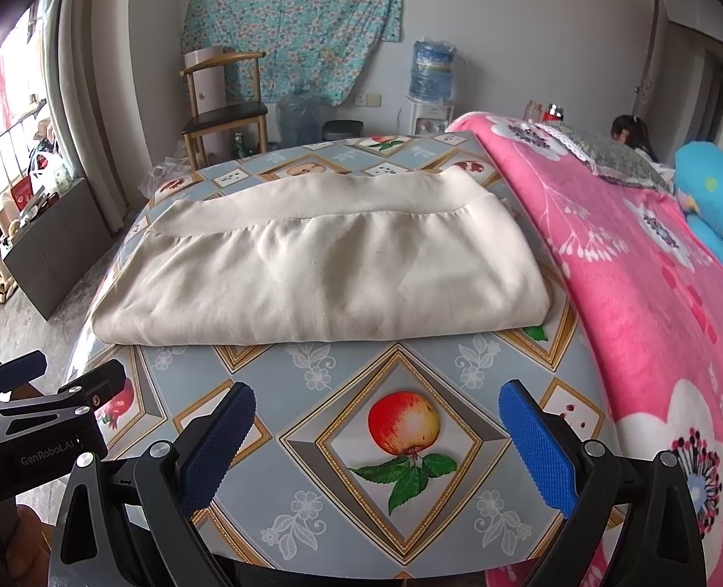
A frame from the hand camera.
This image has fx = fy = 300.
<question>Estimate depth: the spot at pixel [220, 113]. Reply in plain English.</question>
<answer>117.4 centimeters, roughly.</answer>
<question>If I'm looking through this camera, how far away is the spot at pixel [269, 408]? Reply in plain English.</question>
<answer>Depth: 22.3 centimeters.</answer>
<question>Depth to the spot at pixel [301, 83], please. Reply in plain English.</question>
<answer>I'd say 152.3 centimeters.</answer>
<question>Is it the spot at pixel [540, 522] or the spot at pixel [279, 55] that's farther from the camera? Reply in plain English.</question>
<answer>The spot at pixel [279, 55] is more distant.</answer>
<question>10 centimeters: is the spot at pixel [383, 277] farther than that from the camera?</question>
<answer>Yes</answer>
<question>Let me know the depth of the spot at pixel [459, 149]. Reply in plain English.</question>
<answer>It's 53.9 centimeters away.</answer>
